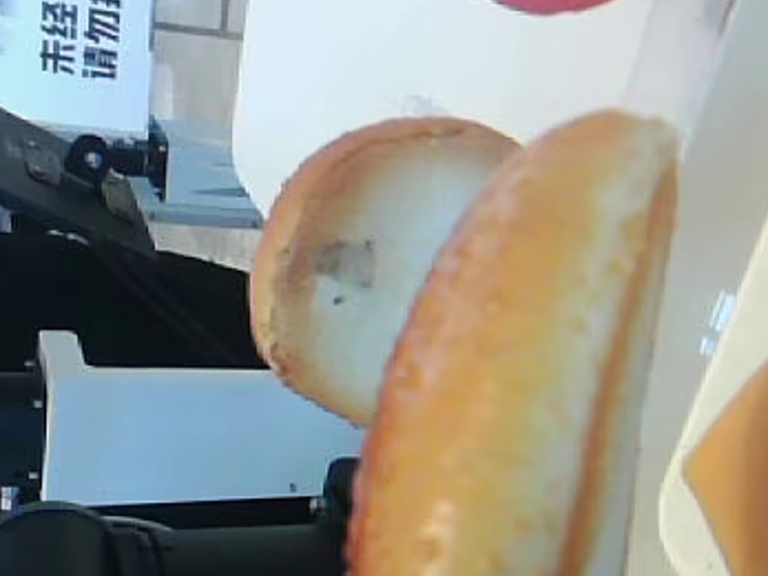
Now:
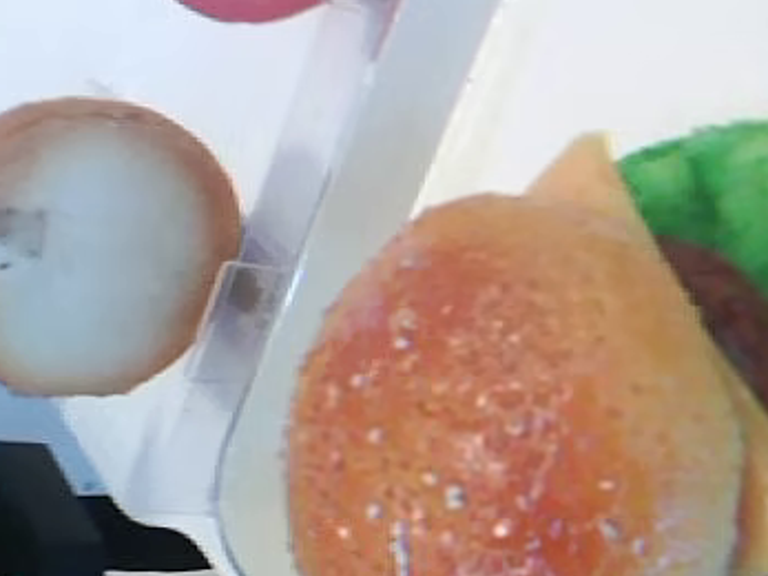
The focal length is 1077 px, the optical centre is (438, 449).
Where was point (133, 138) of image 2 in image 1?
[456, 154]
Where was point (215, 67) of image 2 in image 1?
[536, 61]
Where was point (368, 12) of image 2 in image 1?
out of view
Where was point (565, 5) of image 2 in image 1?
out of view
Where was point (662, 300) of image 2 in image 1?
out of view
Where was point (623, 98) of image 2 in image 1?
out of view
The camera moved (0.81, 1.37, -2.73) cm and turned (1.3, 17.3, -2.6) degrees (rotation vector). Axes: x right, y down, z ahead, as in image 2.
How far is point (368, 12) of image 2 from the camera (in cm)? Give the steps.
In image 1: out of view, so can't triangulate
Depth: about 28.4 cm
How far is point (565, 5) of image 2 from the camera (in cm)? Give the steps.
In image 1: out of view, so can't triangulate
Depth: about 26.3 cm
